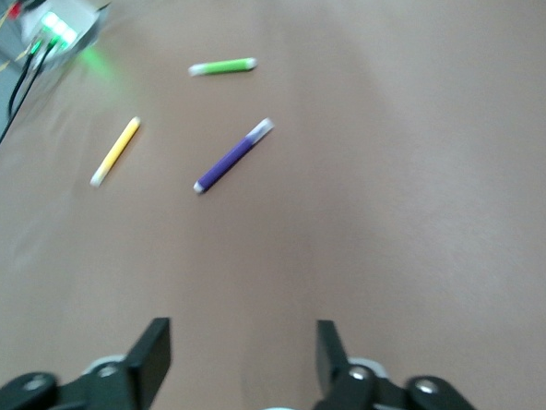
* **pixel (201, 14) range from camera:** 727 mm
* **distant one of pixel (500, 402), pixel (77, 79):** Pixel (77, 79)
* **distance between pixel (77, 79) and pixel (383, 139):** 776 mm
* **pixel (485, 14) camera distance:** 416 mm
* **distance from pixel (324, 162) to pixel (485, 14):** 256 mm
